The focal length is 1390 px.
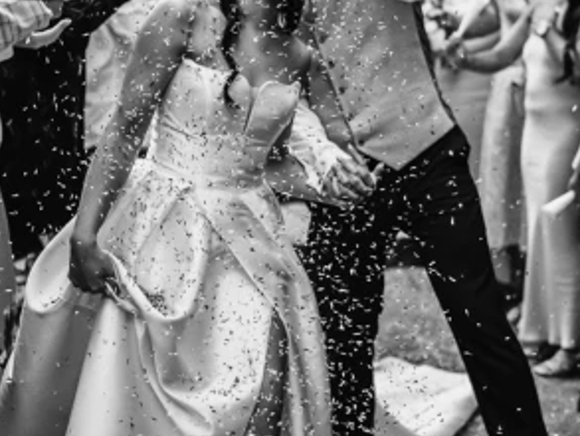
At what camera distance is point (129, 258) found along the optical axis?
4.23 metres

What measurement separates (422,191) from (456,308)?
0.43 meters

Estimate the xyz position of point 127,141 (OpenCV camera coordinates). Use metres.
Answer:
(-0.49, -0.23, 4.23)

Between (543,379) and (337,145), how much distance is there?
2.69 m

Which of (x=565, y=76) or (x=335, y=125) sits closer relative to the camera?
(x=335, y=125)

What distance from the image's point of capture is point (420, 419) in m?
6.08

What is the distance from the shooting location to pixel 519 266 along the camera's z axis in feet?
29.7

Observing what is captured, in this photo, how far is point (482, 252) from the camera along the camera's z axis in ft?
15.3

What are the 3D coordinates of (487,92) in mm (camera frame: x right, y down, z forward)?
(1349, -857, 9422)

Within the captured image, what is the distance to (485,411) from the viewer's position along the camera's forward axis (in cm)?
459

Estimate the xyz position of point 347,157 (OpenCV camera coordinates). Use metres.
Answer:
(0.17, -0.18, 4.24)

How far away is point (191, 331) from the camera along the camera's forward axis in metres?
4.11

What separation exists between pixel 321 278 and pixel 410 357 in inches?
90.2

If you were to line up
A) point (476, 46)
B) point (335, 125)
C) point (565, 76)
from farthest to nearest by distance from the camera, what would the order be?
point (476, 46), point (565, 76), point (335, 125)

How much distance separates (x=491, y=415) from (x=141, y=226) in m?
1.31

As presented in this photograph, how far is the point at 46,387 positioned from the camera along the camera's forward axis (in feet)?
14.6

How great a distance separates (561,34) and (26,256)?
2.85 meters

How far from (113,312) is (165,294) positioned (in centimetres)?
16

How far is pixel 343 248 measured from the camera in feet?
16.8

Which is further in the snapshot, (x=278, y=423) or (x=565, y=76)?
(x=565, y=76)

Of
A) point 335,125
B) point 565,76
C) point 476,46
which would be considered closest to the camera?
point 335,125

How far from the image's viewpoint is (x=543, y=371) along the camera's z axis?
7079 mm
